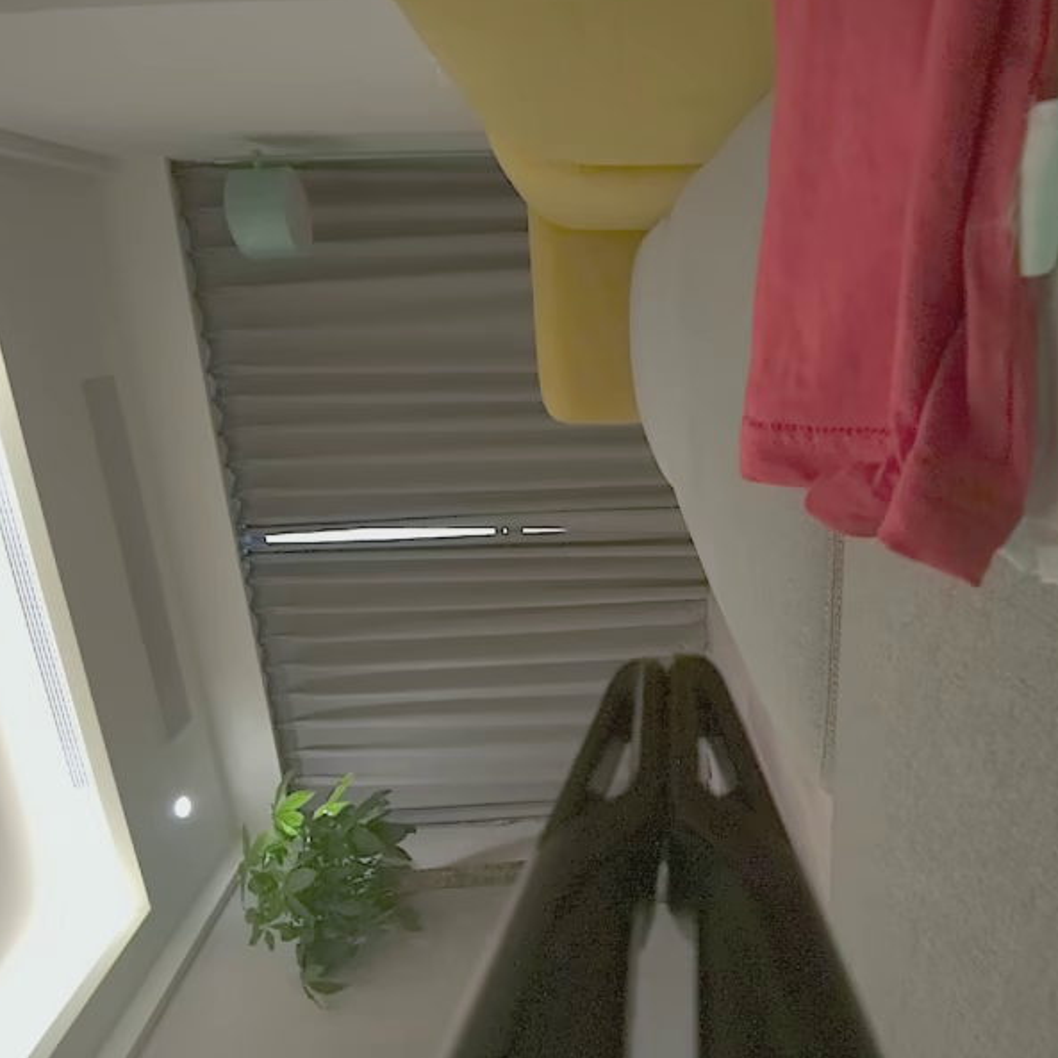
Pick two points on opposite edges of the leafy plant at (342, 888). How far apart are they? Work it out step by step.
Actual size ≈ 55.8 cm
Edges: (252, 898), (401, 882)
Size in pixels = √((401 − 252)² + (898 − 882)²) = 150 px
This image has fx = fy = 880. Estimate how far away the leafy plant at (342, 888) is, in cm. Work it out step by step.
Depth = focal length × actual size ÷ size in pixels = 880 × 55.8 ÷ 150 = 327.4 cm
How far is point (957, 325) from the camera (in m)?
0.153
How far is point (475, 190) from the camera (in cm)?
335.6
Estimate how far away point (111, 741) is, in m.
3.328
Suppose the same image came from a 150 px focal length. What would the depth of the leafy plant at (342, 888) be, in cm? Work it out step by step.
Depth = focal length × actual size ÷ size in pixels = 150 × 55.8 ÷ 150 = 55.8 cm
